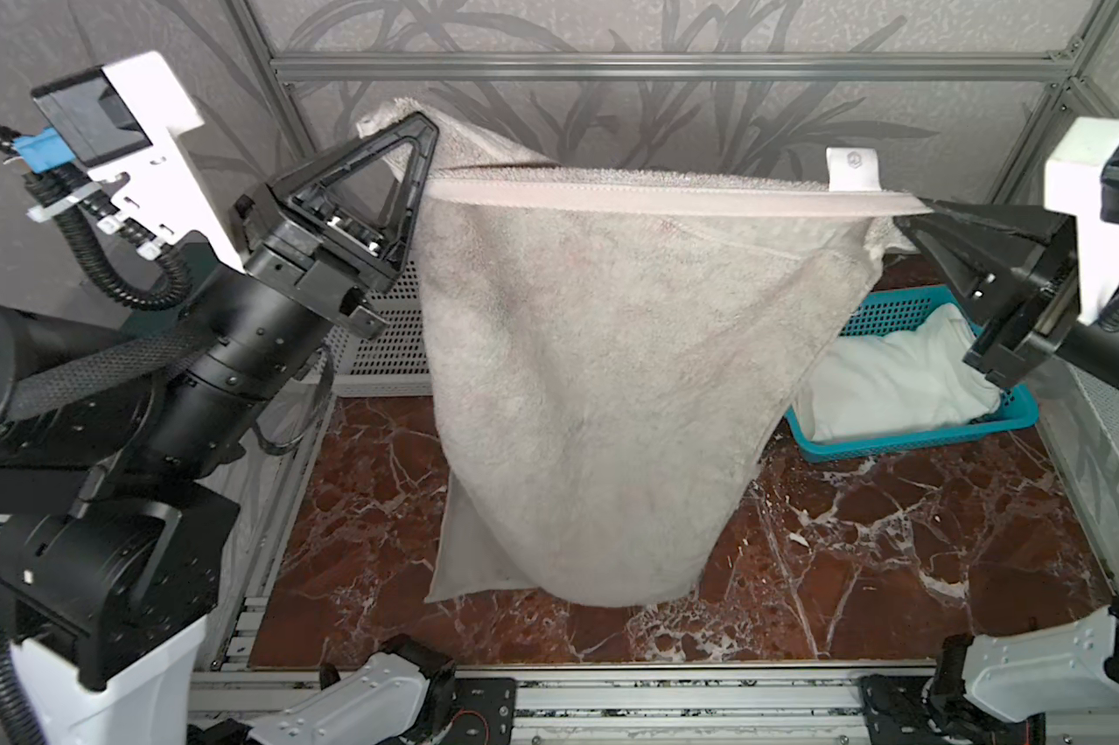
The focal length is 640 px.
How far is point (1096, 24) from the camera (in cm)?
91.5
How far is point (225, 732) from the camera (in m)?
0.459
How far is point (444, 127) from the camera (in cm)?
33.3
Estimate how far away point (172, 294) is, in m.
0.292
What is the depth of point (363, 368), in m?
1.074
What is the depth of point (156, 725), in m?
0.324
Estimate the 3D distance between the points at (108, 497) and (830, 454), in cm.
85.4
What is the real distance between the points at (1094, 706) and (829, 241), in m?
0.474
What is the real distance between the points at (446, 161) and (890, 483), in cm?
84.4
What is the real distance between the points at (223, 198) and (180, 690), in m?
0.745
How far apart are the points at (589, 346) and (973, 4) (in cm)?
81.0
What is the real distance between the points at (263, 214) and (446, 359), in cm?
18.8
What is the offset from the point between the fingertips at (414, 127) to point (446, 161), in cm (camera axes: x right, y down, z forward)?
1.4, 1.5, 0.9
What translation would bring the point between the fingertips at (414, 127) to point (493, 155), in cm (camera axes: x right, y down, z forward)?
3.6, 0.9, 2.3
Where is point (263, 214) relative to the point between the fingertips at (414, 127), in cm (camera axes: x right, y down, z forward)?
-4.7, 5.3, -5.2
